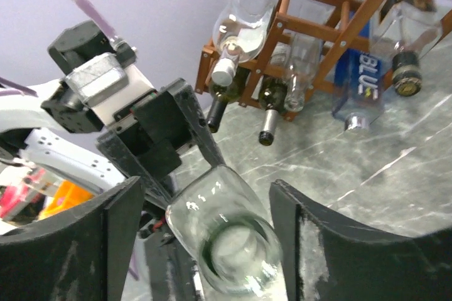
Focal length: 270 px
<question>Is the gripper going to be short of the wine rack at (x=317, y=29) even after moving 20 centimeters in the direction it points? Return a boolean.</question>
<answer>True</answer>
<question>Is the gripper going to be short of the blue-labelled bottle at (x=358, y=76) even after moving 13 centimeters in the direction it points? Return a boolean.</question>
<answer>True</answer>
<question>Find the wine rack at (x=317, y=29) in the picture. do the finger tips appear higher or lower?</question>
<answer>Lower.</answer>
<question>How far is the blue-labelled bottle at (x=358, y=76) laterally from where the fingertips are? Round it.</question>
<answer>Right by 23 centimeters.</answer>
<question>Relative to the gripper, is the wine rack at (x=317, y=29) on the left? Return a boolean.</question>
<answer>False</answer>
